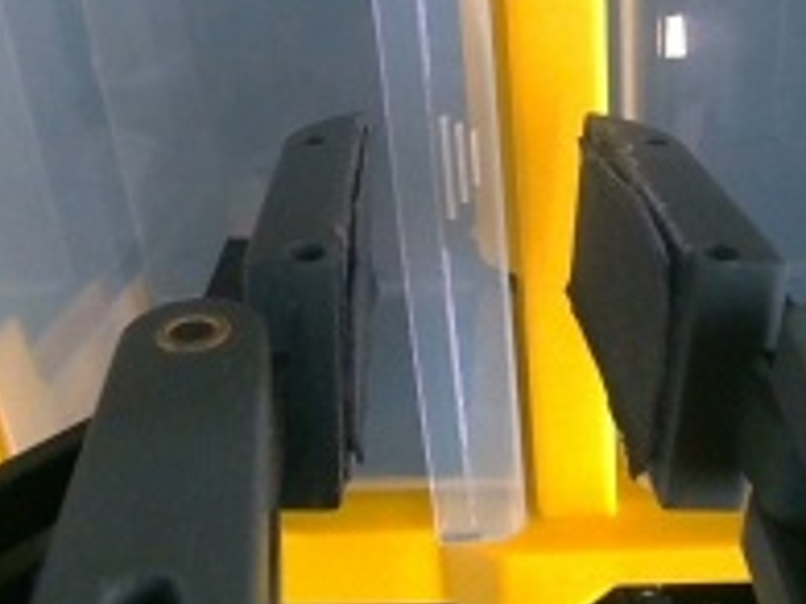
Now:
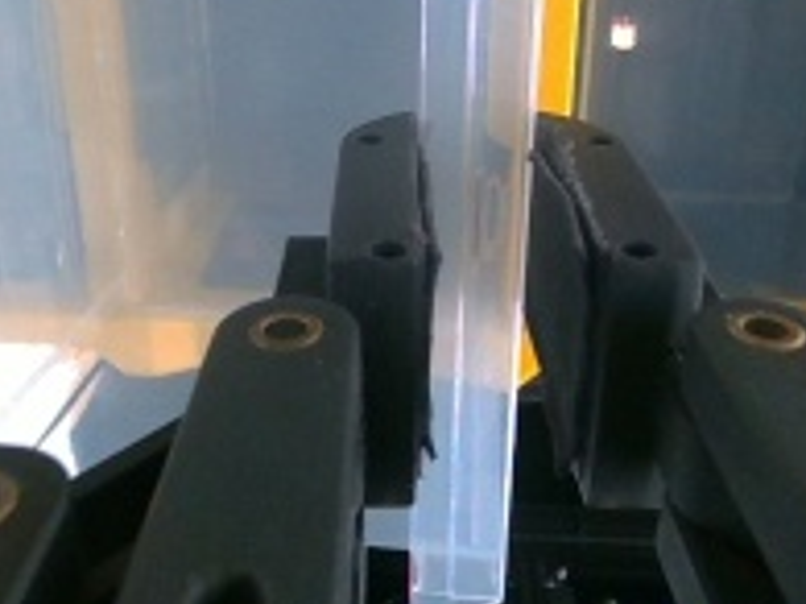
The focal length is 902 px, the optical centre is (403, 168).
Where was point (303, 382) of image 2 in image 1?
on the gripper
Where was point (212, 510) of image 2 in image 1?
on the gripper
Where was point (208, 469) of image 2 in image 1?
on the gripper
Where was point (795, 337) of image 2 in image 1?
on the gripper
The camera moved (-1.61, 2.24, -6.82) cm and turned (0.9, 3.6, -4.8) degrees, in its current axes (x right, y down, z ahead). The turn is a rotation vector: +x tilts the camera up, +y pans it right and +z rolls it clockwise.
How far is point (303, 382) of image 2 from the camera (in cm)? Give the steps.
In image 1: it moves with the camera, so can't triangulate
Depth ≈ 6.6 cm
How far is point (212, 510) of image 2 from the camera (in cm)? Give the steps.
In image 1: it moves with the camera, so can't triangulate
Depth ≈ 5.4 cm
